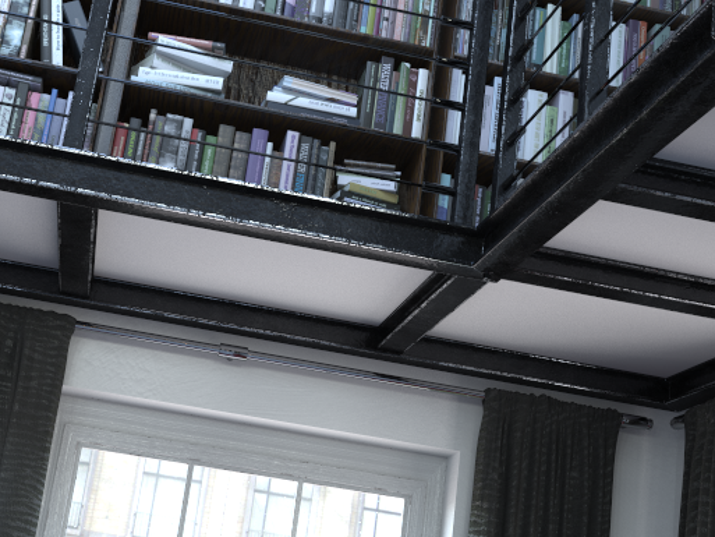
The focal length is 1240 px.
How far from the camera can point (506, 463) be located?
347cm

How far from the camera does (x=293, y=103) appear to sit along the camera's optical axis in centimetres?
343

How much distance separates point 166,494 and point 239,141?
1.01 metres

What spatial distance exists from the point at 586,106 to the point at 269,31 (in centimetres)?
154

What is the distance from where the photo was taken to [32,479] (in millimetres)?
3167

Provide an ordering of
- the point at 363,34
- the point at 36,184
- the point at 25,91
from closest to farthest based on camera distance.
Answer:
the point at 36,184 < the point at 25,91 < the point at 363,34

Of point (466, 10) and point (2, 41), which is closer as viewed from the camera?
point (2, 41)

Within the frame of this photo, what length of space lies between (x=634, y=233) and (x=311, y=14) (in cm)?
135

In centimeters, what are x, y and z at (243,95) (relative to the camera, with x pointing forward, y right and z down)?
(368, -34, -52)

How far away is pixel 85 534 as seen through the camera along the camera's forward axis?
3.38m

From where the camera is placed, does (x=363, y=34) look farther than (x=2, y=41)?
Yes

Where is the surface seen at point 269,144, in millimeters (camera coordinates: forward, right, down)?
(3382, -242, -340)

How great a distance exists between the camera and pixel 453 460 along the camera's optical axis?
11.8 ft

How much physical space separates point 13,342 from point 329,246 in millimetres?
1080

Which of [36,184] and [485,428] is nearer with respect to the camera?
[36,184]

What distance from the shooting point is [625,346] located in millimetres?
3388

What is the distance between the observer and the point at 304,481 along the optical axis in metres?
3.54

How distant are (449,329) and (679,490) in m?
0.85

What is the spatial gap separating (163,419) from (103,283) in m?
0.43

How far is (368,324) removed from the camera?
3.49m

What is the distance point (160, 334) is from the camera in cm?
344

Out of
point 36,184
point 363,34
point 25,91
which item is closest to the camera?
point 36,184

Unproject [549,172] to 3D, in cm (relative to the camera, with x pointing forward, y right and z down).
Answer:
(233, 36, -18)
